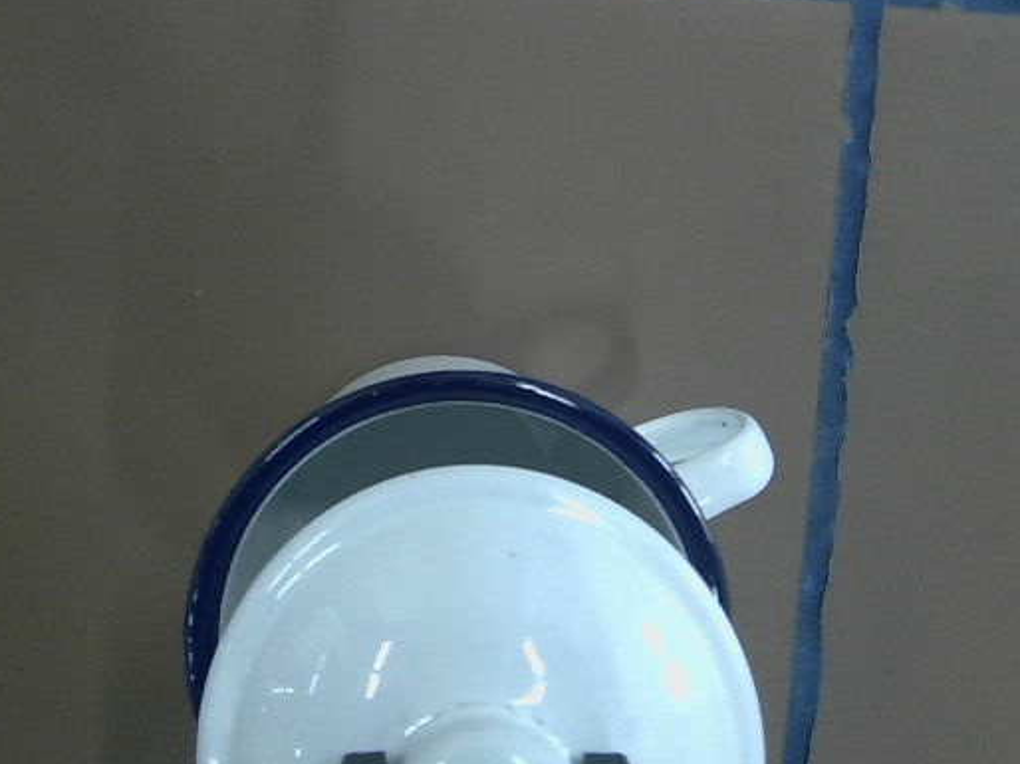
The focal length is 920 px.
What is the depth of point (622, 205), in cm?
28.5
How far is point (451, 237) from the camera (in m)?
0.285
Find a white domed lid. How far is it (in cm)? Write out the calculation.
Position in the image: (475, 618)
Edges: (231, 624), (729, 624)
Span in pixels = 729 − 231 = 498 px
Actual span ≈ 8.1 cm
Distance from the camera = focal length × actual span ÷ span in pixels = 920 × 8.1 ÷ 498 = 15.0 cm
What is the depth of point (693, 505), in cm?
18.9
